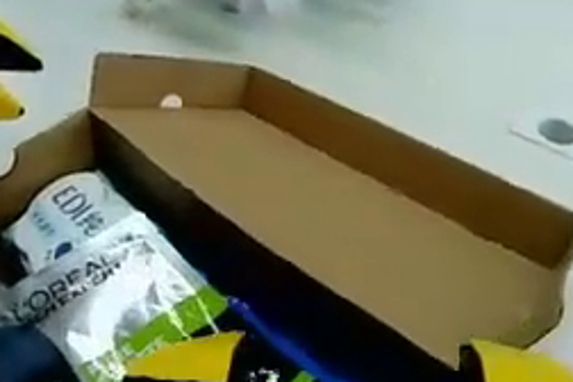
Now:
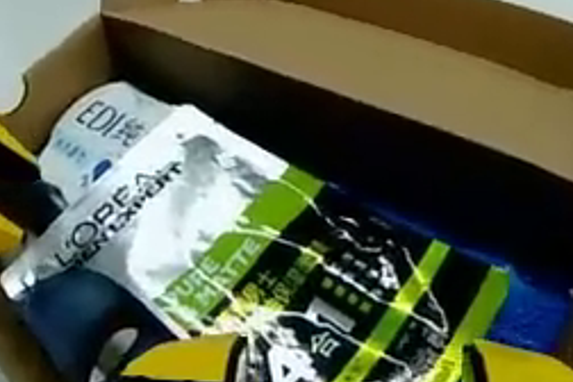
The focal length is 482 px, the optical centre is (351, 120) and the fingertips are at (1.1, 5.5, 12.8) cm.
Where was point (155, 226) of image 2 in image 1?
[93, 308]
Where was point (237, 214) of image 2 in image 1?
[157, 315]
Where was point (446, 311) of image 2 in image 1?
out of view
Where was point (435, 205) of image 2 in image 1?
[319, 337]
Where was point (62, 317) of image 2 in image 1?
[10, 361]
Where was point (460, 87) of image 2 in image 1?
[376, 234]
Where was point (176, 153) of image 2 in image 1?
[122, 252]
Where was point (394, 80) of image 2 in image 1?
[314, 222]
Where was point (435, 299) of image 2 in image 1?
out of view
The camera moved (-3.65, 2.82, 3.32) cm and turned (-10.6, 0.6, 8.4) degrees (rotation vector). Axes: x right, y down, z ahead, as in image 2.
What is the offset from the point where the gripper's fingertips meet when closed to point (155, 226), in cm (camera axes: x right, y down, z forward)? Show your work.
Match in image 1: (93, 308)
Lens distortion: too large to triangulate
Depth ≈ 16.7 cm
Right of the camera ≈ -7.4 cm
Down from the camera ≈ 4.0 cm
From the fingertips = (right, down, depth) - fingertips = (-7.4, 4.0, 16.7) - (1.1, 5.5, 12.8) = (-8.5, -1.5, 3.9) cm
Would the fingertips close on that exact spot? no
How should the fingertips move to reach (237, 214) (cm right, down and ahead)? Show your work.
Match in image 1: (157, 315)
Lens distortion: too large to triangulate
Depth ≈ 17.0 cm
Right of the camera ≈ -4.2 cm
Down from the camera ≈ 3.5 cm
From the fingertips = (right, down, depth) - fingertips = (-4.2, 3.5, 17.0) - (1.1, 5.5, 12.8) = (-5.3, -2.0, 4.2) cm
Would the fingertips close on that exact spot? no
